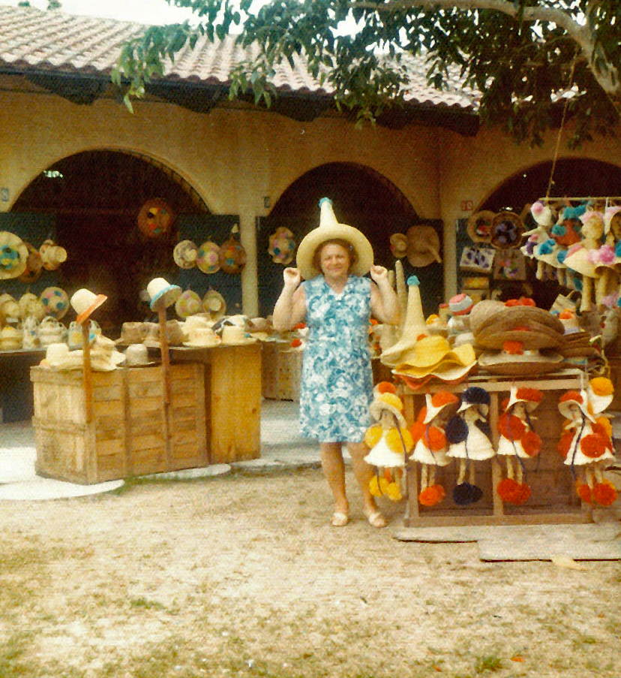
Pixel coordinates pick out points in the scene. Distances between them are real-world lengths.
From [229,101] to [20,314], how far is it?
3.27m

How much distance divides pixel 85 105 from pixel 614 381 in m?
5.98

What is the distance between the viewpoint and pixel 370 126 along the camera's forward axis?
11414mm

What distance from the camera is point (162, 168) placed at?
10516 mm

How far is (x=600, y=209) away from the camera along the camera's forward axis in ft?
20.9

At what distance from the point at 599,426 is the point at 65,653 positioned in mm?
2768

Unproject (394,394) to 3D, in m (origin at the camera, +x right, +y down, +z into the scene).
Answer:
(0.43, 0.29, 4.79)

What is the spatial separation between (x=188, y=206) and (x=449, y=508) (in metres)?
6.78

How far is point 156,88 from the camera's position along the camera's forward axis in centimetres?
923

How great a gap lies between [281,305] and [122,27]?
344 inches

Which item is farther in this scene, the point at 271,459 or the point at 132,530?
the point at 271,459

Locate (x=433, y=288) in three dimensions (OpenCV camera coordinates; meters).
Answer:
(1.58, -0.65, 11.90)

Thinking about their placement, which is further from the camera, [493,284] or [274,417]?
[493,284]

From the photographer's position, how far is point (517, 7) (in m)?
5.93

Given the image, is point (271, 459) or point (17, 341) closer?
point (271, 459)

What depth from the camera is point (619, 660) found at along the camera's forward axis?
10.1 feet

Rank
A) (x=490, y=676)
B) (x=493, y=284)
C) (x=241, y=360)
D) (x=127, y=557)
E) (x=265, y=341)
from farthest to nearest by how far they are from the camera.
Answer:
(x=493, y=284), (x=265, y=341), (x=241, y=360), (x=127, y=557), (x=490, y=676)

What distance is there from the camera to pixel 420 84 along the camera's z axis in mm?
11406

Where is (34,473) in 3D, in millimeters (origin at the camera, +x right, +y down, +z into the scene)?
(-1907, 929, 6406)

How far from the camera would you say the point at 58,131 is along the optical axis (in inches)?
379

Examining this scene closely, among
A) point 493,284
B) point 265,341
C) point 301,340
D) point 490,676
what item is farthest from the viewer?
point 493,284

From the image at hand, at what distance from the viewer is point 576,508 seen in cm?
477

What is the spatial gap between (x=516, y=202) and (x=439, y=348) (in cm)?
882
